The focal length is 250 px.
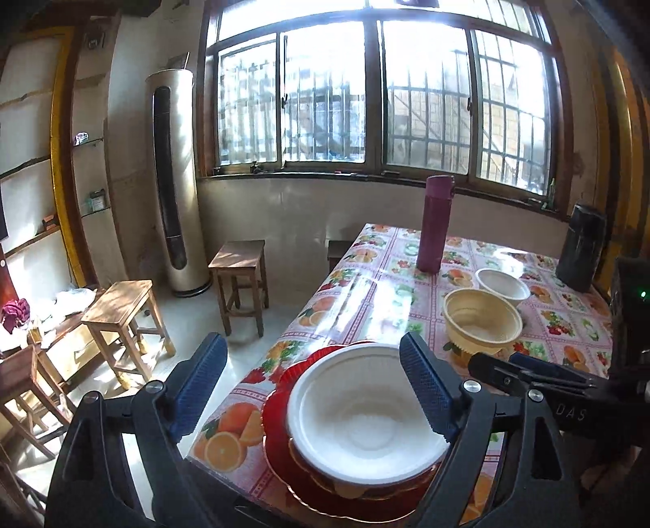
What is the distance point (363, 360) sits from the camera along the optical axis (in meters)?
0.23

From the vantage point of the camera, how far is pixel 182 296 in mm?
1790

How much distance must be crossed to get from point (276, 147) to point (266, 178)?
0.791 ft

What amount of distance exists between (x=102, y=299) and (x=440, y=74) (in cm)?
231.1

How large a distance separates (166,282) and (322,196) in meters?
1.55

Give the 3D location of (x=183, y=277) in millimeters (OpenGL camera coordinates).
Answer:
(-989, -83, -1749)

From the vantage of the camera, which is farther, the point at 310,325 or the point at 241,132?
the point at 241,132

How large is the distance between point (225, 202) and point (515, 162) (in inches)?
83.72

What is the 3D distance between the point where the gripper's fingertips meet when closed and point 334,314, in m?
0.27

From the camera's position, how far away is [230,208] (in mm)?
1802

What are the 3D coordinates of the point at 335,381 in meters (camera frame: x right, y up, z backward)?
(0.022, -0.107, -0.216)

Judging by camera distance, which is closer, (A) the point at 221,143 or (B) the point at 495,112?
(B) the point at 495,112

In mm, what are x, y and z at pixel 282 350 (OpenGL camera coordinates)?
(-39, -113, -325)

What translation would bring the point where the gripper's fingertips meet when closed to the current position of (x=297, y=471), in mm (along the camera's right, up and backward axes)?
(-11, -128, -19)

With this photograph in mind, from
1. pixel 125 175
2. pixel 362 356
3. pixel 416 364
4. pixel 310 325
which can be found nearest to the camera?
pixel 416 364

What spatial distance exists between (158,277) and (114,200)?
0.79 m

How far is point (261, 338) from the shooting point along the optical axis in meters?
1.43

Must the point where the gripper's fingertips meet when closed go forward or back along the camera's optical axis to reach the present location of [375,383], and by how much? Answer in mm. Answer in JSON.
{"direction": "forward", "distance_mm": 88}

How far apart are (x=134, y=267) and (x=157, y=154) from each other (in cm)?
87.1

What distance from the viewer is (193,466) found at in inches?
6.40

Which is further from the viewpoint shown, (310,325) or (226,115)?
(226,115)

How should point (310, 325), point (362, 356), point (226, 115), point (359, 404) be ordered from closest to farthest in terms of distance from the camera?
1. point (359, 404)
2. point (362, 356)
3. point (310, 325)
4. point (226, 115)

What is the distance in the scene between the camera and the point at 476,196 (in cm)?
114.3

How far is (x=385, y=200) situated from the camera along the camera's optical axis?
4.509 ft

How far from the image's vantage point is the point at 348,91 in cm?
131.6

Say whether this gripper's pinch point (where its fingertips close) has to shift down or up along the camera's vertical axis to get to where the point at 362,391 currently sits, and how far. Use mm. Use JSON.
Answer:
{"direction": "down", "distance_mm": 84}

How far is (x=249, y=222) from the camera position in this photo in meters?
1.80
